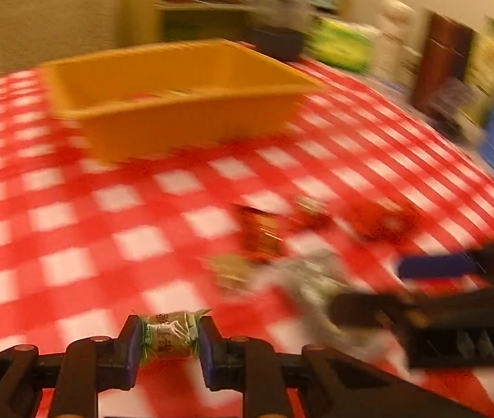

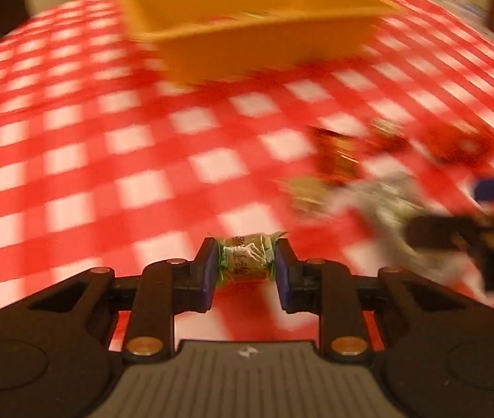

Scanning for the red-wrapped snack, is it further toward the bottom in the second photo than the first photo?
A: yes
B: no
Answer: B
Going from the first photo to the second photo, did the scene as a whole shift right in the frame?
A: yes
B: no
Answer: A
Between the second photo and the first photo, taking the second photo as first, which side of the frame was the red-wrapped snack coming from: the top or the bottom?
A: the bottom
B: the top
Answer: B
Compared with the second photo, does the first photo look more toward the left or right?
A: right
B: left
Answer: A
